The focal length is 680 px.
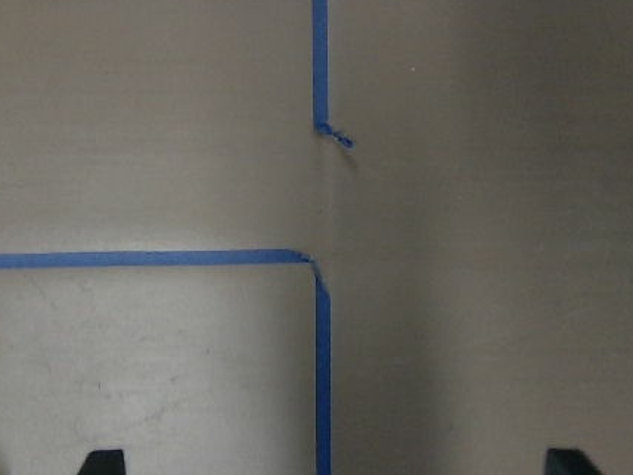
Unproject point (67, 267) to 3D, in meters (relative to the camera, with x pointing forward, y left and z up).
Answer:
(0.448, 0.165, -0.020)

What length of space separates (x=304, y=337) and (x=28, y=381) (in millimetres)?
187

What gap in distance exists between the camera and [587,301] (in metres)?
0.473

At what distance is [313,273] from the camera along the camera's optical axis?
45.9 centimetres

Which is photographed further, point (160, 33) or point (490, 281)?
point (490, 281)

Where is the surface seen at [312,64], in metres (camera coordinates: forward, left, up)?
(0.447, 0.003, 0.114)

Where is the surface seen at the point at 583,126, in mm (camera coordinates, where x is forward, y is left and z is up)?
(463, -178, 75)

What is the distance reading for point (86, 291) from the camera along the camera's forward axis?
0.450 m

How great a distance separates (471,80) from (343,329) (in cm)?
18.7

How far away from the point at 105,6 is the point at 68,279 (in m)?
0.181

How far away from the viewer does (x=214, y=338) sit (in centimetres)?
45.9

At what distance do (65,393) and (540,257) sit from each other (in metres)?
0.332

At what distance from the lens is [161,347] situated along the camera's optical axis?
457 mm

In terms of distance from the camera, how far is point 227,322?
458 millimetres

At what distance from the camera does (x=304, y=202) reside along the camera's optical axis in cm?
45.5

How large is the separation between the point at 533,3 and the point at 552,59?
0.128 ft

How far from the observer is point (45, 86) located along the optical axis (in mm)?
437

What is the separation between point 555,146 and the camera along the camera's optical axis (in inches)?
18.22

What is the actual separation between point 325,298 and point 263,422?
94mm
